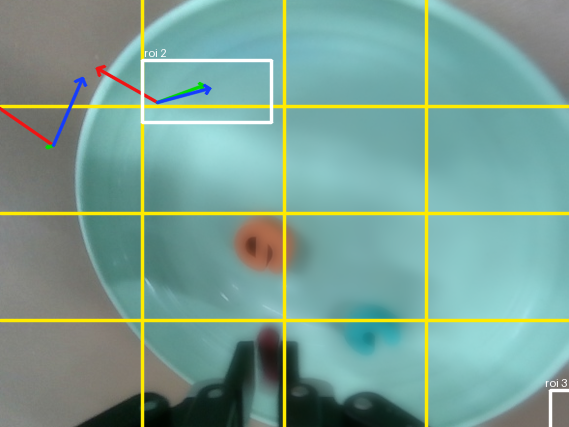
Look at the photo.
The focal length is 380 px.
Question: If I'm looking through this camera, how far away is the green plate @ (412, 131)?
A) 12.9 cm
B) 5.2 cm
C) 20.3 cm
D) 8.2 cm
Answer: A)

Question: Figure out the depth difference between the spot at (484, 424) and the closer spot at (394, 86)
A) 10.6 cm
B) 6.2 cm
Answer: B)

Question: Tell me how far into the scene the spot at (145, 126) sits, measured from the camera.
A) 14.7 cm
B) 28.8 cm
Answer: A)

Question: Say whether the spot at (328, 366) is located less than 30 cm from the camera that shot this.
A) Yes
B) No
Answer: A)

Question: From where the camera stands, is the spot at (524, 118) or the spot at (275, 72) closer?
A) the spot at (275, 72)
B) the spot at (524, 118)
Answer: B)

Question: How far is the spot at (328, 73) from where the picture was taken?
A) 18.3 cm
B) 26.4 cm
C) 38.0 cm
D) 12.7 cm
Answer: D)

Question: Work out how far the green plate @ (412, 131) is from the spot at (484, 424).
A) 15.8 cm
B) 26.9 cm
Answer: A)

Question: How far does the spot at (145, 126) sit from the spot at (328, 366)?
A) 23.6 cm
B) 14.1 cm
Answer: B)

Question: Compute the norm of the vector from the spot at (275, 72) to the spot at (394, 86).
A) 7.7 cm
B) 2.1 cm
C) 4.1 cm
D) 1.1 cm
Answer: C)

